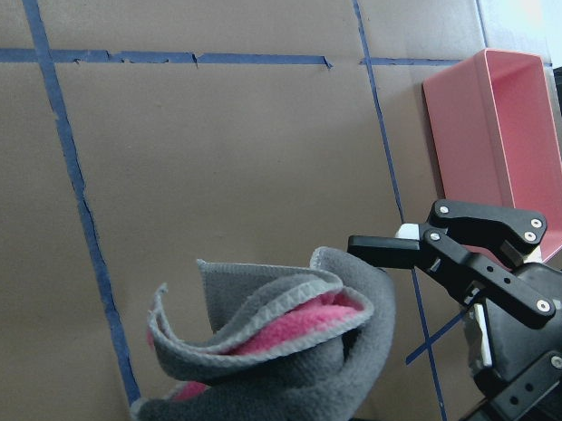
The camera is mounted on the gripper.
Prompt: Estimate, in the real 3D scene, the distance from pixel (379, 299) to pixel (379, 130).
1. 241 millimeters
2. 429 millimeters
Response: 2. 429 millimeters

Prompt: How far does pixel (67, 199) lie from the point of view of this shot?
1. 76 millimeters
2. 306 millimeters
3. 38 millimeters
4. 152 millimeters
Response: 2. 306 millimeters

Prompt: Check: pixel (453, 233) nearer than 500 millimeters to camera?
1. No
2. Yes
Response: 2. Yes

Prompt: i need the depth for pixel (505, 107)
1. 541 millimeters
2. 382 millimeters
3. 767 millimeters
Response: 3. 767 millimeters

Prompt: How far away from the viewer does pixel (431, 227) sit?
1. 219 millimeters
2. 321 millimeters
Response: 1. 219 millimeters

